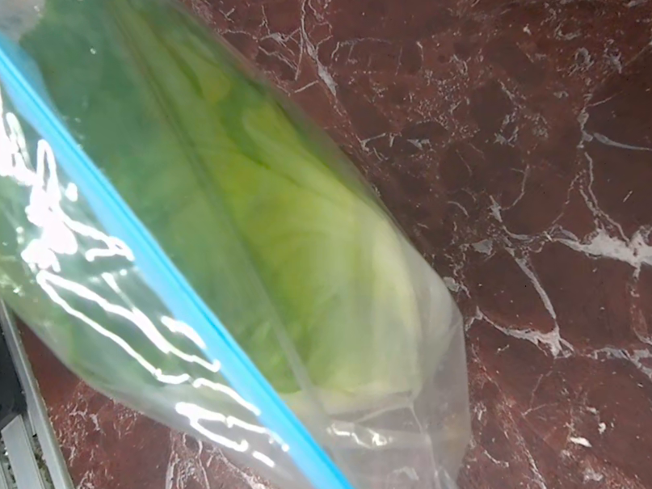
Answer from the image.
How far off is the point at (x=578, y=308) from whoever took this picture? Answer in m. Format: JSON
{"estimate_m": 0.318}
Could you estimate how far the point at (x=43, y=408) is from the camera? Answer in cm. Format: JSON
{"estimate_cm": 47.3}
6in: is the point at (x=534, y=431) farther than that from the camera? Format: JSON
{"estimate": true}
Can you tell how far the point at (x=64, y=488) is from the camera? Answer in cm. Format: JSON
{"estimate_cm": 43.7}
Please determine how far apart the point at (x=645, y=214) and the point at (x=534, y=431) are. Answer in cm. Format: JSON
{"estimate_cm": 14.2}
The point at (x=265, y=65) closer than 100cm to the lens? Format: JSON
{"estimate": true}
